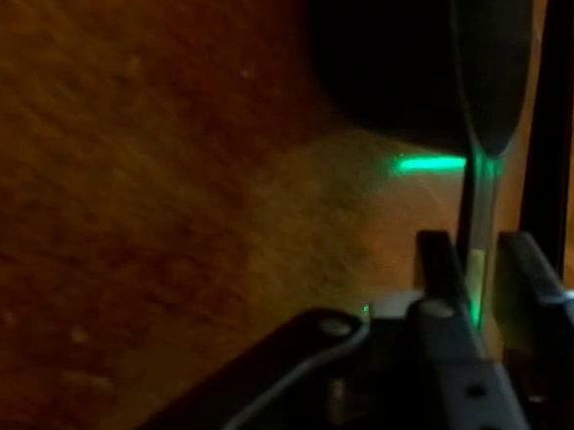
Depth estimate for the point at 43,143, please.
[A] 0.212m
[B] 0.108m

B

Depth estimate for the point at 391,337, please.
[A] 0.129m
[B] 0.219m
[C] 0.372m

A

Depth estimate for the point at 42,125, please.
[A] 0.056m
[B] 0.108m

B

